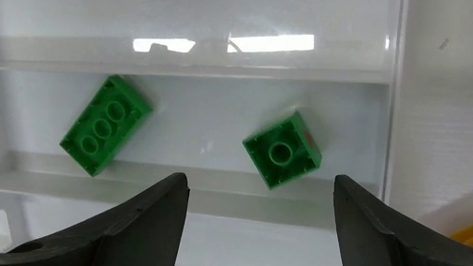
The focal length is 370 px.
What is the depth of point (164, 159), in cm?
24.1
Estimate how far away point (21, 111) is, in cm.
25.5
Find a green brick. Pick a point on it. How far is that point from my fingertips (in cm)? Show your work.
Where the fingertips would meet: at (258, 183), depth ≈ 14.9 cm
Green brick: at (118, 110), depth ≈ 22.7 cm
Ahead = object depth - fingertip depth = 22.7 - 14.9 = 7.8 cm
Right of the fingertips ≈ -9.0 cm
Down from the fingertips ≈ -3.5 cm
Total distance = √(ahead² + right² + down²) = √(7.8² + (-9.0)² + (-3.5)²) = 12.4 cm
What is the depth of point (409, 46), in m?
0.195
